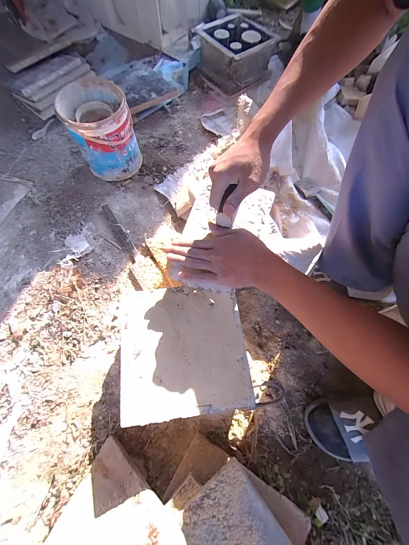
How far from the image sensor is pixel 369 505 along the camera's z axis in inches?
15.40

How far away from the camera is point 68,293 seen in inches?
20.76

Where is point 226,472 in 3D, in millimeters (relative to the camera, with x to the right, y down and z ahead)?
(39, 357, 361)

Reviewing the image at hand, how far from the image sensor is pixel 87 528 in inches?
14.01

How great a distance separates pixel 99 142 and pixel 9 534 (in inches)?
33.57

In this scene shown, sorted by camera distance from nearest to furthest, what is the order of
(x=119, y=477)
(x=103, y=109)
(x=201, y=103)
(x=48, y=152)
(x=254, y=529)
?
(x=254, y=529) < (x=119, y=477) < (x=103, y=109) < (x=48, y=152) < (x=201, y=103)

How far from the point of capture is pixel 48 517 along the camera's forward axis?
39.0 cm

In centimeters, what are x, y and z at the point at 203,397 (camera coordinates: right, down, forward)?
(-0.1, 21.4, 34.6)

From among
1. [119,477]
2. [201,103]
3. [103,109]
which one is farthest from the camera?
[201,103]

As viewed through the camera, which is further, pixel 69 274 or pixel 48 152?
pixel 48 152

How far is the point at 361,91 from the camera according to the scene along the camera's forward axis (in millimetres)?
850

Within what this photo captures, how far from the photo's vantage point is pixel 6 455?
42.0 centimetres

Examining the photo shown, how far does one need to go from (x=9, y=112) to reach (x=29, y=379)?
94.6cm

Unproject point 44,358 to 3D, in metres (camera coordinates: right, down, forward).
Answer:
(-0.386, 0.207, 0.488)

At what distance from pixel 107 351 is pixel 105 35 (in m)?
1.24

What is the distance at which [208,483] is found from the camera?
14.17 inches

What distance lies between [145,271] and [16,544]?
565 mm

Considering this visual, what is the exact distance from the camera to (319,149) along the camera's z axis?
674 millimetres

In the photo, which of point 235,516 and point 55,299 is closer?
point 235,516

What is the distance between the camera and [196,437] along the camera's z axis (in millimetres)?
422

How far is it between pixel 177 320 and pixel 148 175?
532 millimetres

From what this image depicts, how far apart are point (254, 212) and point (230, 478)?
18.98 inches

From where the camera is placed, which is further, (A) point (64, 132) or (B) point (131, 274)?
(A) point (64, 132)
